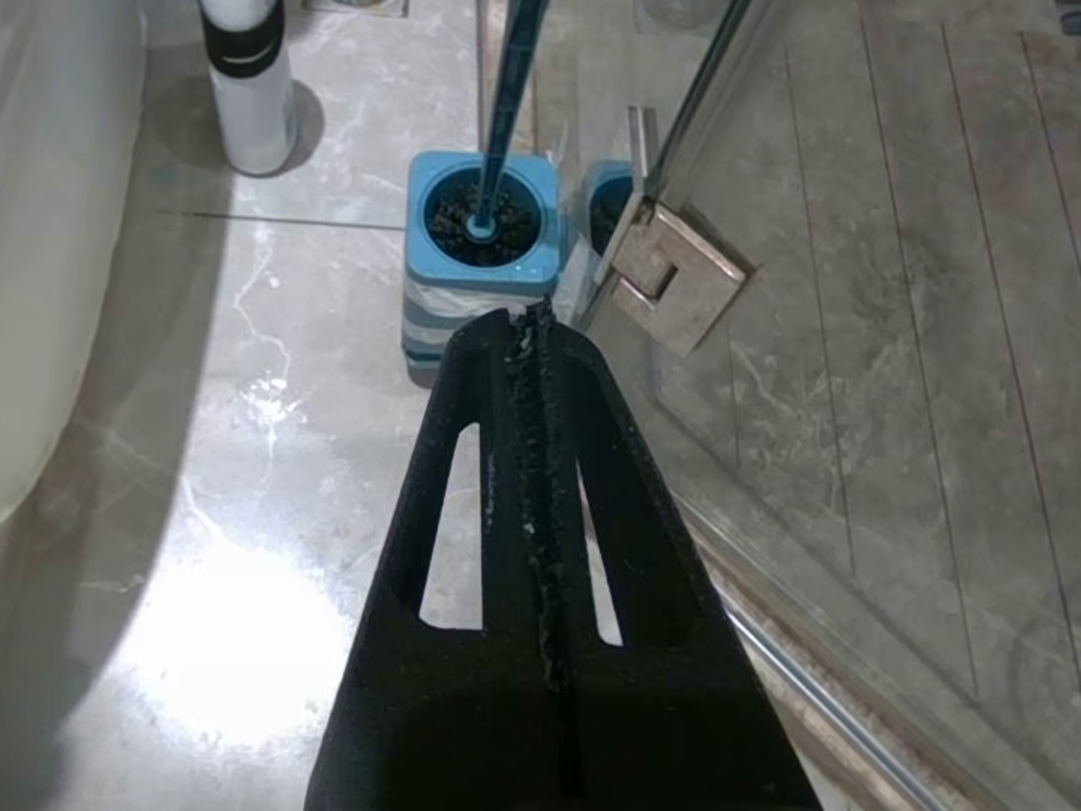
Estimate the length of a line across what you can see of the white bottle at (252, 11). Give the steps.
Actual span ≈ 5.9 cm
Endpoints: (201, 17), (285, 8)
Span in the image = √((285 − 201)² + (17 − 8)²) = 84 px
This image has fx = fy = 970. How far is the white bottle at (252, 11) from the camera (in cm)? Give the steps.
Depth = focal length × actual span ÷ span in the image = 970 × 5.9 ÷ 84 = 68.1 cm
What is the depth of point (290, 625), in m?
0.697
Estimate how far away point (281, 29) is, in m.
0.710
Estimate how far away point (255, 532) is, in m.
0.719
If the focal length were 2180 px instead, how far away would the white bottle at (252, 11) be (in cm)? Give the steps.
Depth = focal length × actual span ÷ span in the image = 2180 × 5.9 ÷ 84 = 153.1 cm
